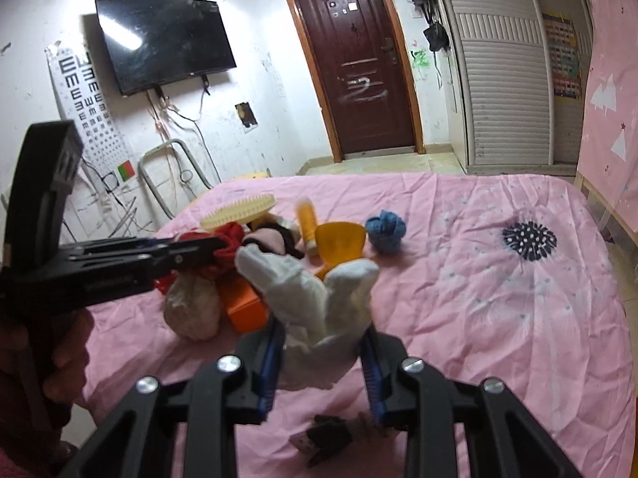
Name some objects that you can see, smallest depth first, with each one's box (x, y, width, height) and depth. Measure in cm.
1. orange box: [215, 271, 53, 63], 17.6 cm
2. blue rolled sock: [365, 210, 41, 44], 20.8 cm
3. yellow plastic scoop: [315, 222, 51, 57], 20.9 cm
4. beige brush: [200, 194, 76, 37], 23.5 cm

